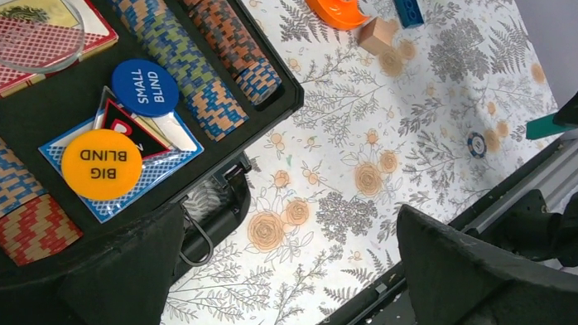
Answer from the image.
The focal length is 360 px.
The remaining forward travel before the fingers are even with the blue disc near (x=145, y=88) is 5.2 inches.
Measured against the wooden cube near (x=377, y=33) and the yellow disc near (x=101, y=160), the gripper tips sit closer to the yellow disc.
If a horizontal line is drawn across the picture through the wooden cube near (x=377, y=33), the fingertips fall below it.
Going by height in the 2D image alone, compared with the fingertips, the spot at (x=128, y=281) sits lower.
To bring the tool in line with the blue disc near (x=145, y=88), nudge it left.
